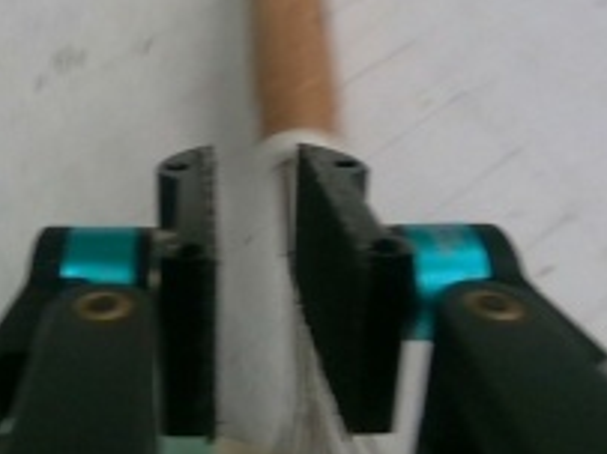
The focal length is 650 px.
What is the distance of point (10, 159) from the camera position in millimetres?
144

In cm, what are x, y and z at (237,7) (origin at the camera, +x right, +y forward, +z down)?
(-1.7, 16.7, -5.8)

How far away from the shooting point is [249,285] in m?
0.146

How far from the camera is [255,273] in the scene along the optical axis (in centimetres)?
14.7

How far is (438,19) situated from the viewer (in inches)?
6.96

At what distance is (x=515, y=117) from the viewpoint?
17.2cm

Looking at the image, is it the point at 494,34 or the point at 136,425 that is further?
the point at 494,34

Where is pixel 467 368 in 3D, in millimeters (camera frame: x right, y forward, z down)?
(16, 71, 14)

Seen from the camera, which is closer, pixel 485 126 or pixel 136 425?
pixel 136 425

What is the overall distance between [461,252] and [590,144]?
0.103 metres

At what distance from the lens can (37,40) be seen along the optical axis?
154mm

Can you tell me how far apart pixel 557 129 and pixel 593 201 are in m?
0.019

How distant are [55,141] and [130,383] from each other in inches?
4.10

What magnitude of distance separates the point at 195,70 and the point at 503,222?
0.082m

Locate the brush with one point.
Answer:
(288, 13)

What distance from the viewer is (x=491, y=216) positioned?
0.163 m

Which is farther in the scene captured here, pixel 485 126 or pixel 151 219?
pixel 485 126

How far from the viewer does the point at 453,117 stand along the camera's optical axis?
0.169 m
